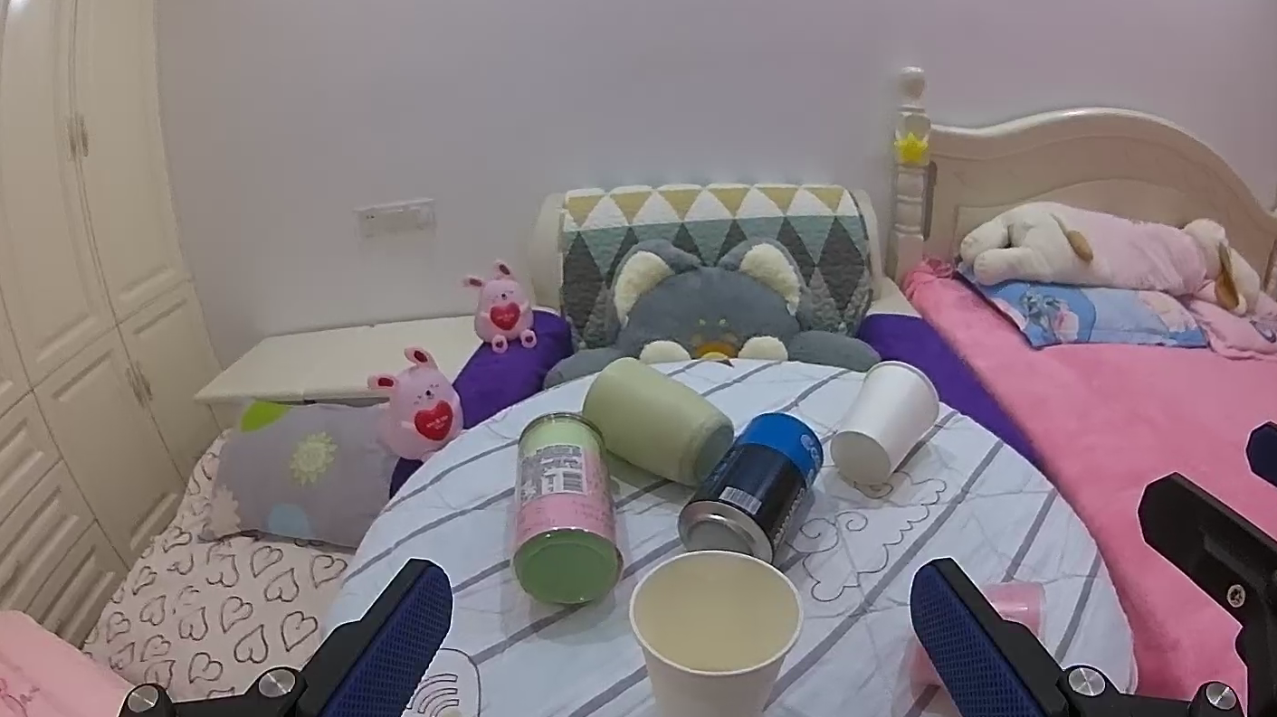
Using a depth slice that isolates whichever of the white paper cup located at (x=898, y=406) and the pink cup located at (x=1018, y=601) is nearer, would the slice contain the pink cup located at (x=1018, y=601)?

Yes

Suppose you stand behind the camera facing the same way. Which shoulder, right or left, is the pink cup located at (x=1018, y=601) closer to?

Right

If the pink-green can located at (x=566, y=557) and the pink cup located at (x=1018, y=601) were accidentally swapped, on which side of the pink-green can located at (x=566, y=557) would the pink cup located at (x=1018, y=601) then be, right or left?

Left

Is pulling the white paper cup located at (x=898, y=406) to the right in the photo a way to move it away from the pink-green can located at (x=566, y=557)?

Yes

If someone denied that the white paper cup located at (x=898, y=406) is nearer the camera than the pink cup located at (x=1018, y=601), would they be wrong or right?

Right

